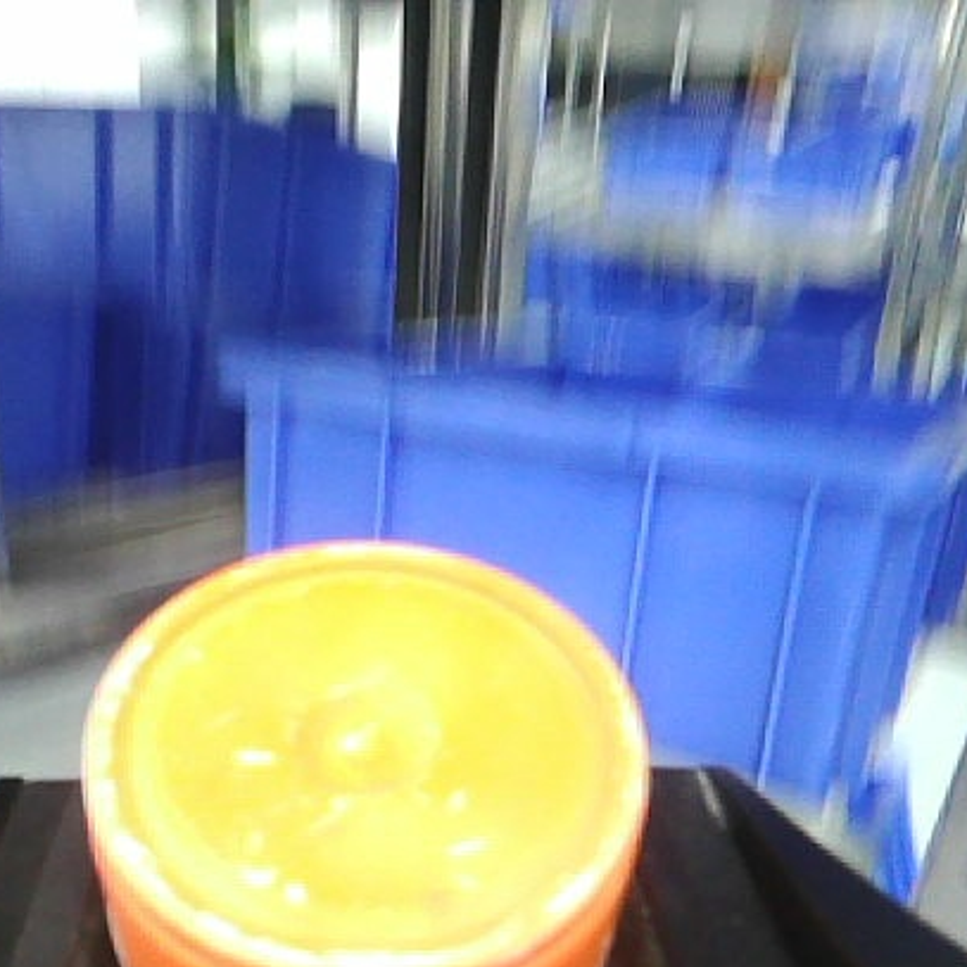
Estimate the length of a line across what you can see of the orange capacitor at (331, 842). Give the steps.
Real size ≈ 4.2 cm
Edges: (89, 842), (640, 842)
Size in pixels = 640 - 89 = 551 px
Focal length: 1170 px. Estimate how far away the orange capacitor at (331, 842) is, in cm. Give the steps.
Distance = focal length × real size / size in pixels = 1170 × 4.2 / 551 = 8.9 cm
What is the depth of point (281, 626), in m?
0.102
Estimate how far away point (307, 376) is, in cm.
58.1
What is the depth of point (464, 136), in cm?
98.2
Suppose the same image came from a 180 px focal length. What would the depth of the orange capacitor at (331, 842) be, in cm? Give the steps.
Distance = focal length × real size / size in pixels = 180 × 4.2 / 551 = 1.4 cm
